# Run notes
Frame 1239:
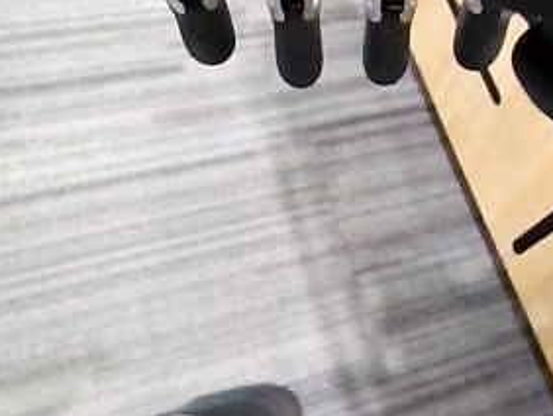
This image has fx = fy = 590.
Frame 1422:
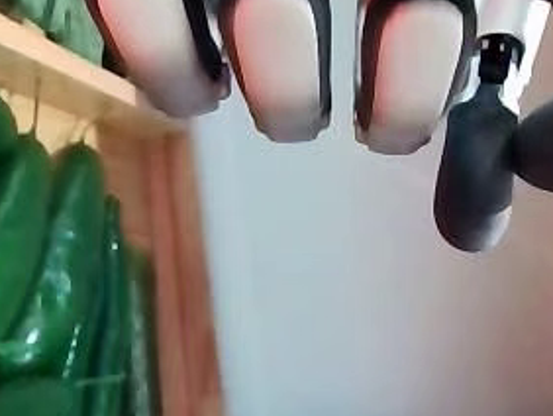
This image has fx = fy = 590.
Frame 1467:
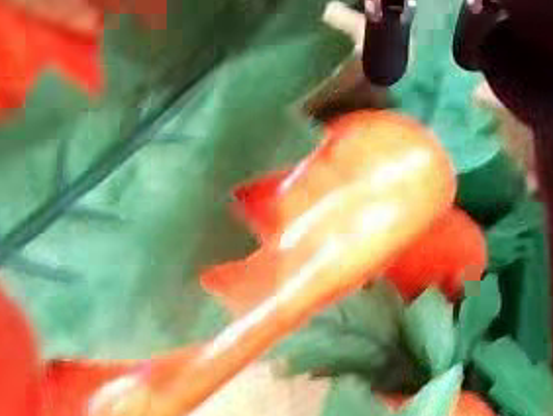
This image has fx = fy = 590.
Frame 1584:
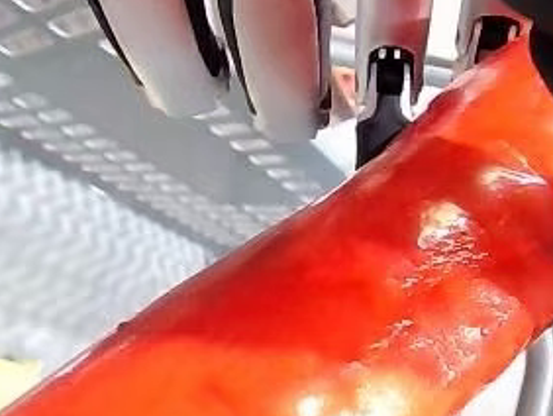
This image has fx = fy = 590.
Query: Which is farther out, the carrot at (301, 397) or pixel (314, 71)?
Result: pixel (314, 71)
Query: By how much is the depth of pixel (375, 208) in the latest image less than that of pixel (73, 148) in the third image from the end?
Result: 30.4 cm
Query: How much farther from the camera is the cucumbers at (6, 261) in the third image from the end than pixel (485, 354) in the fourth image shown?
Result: 22.2 cm
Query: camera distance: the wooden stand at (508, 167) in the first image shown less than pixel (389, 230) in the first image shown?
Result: yes
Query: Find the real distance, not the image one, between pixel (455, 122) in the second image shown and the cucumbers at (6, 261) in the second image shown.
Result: around 23.9 cm
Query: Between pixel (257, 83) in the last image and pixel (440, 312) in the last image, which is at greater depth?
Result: pixel (257, 83) in the last image
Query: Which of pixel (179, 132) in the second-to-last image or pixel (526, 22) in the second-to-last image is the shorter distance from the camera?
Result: pixel (526, 22) in the second-to-last image
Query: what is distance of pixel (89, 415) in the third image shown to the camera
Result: around 9.9 cm
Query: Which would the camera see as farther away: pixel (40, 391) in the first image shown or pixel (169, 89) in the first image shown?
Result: pixel (169, 89) in the first image shown
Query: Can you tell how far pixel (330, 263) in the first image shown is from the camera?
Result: around 66.1 cm
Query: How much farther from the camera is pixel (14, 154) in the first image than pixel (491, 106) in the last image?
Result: 59.3 cm
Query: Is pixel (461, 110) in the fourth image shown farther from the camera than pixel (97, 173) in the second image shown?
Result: no
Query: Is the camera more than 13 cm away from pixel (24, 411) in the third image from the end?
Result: yes
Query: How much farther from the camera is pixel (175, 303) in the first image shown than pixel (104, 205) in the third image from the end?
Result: 22.7 cm
